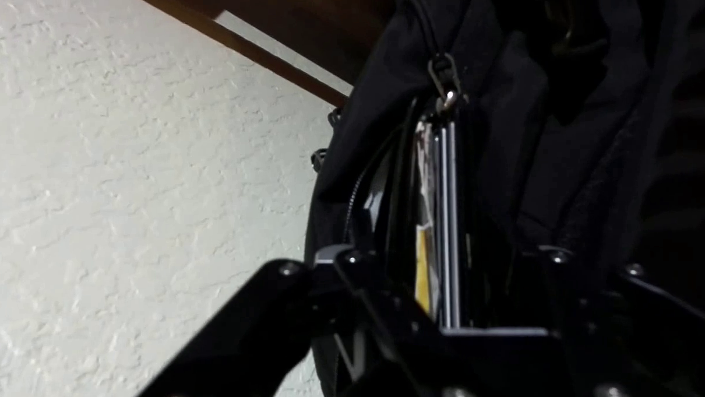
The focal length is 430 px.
the wallet at <447, 224> z-depth: 0.14 meters
larger camera distance the surface at <259, 160> or the surface at <299, 124>: The surface at <299, 124>
farther item, the surface at <64, 109> vs the surface at <382, 295>: The surface at <64, 109>
how much farther the surface at <93, 231> is than the surface at <69, 367>: 0.04 meters
the surface at <23, 235> camera depth: 0.18 meters
